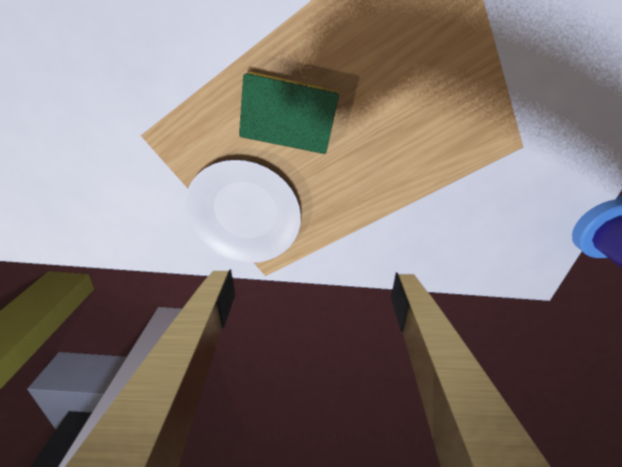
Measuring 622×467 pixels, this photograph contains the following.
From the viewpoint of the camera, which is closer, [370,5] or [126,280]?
[370,5]

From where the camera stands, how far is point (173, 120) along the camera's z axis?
1.281ft

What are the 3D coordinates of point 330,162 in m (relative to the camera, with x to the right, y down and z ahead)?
(0.027, -0.096, 0.414)

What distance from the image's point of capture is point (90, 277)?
1752mm

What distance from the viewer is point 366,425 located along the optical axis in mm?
2504

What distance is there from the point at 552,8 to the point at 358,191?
0.281 metres

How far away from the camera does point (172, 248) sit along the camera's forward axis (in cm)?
49.6

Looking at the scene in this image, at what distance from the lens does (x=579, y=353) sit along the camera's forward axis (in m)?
1.978

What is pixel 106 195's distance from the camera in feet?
1.472

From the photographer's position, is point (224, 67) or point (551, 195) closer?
point (224, 67)

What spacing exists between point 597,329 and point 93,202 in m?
2.579

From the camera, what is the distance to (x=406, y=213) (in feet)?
1.480

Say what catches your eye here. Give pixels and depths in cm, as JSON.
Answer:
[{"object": "plate", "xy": [242, 211], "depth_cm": 45.2}, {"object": "sponge", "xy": [287, 112], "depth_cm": 35.5}]

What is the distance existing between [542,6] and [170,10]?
0.396 meters

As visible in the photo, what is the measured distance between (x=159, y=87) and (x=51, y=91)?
0.448 ft

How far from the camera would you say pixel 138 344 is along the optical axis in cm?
162.1

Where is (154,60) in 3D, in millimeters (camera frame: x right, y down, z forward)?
(-184, -202, 356)

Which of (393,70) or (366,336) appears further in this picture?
(366,336)
